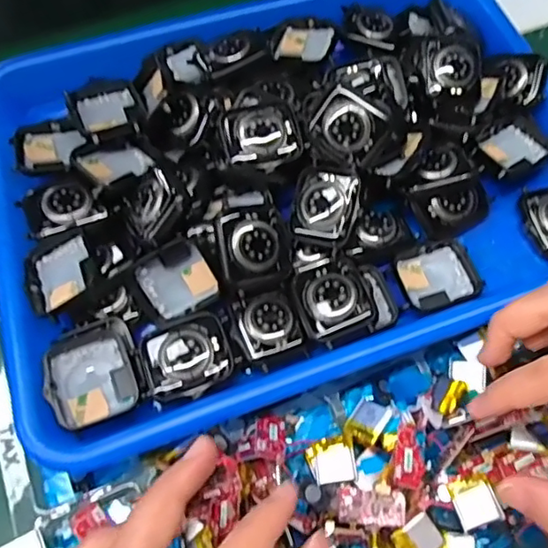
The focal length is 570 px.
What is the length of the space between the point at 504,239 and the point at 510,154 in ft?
0.175

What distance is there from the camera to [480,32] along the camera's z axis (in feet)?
1.191

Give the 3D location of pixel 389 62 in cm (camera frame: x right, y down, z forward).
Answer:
(6.6, -12.2, 32.0)

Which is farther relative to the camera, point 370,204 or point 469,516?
point 370,204

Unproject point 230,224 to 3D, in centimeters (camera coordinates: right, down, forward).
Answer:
(-2.1, -2.5, 28.5)

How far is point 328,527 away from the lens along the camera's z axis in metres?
0.257

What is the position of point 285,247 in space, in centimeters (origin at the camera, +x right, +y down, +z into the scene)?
(0.6, -1.4, 29.5)

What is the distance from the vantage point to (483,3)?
0.364 m

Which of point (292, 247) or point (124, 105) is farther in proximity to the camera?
point (124, 105)

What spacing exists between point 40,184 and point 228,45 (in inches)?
5.23

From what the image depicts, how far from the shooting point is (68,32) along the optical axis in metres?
1.153

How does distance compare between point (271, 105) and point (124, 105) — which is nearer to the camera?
point (271, 105)

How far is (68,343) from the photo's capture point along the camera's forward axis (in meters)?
0.286

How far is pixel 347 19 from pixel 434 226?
0.153 metres

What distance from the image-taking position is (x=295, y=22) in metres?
0.356

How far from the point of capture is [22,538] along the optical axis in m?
0.274

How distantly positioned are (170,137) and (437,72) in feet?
0.514

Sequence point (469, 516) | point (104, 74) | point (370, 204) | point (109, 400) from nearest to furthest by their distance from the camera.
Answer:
point (469, 516) < point (109, 400) < point (370, 204) < point (104, 74)

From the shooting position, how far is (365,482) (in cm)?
26.3

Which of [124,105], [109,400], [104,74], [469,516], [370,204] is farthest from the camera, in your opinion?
[104,74]

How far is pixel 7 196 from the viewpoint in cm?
31.7

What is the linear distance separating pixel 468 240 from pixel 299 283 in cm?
10.0

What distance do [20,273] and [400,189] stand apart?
7.78 inches
